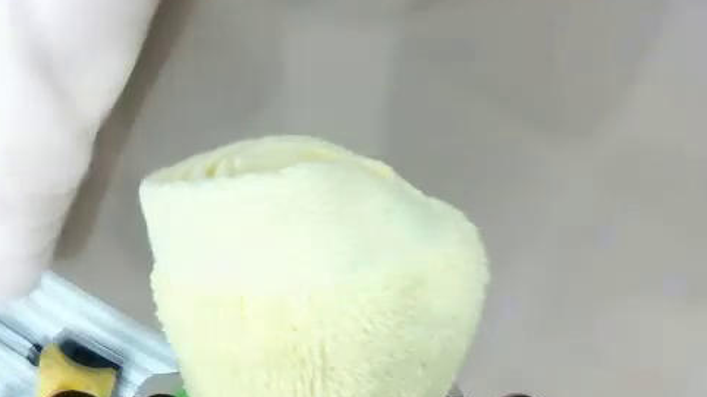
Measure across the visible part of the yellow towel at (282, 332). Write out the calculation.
Physical size: about 6.1 cm
Edge pixels: (172, 347), (482, 306)
Size in the image = sqrt((482 - 172)^2 + (347 - 306)^2) = 313 px
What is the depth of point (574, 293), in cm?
28.3
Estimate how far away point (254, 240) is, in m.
0.09
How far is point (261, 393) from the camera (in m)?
0.09
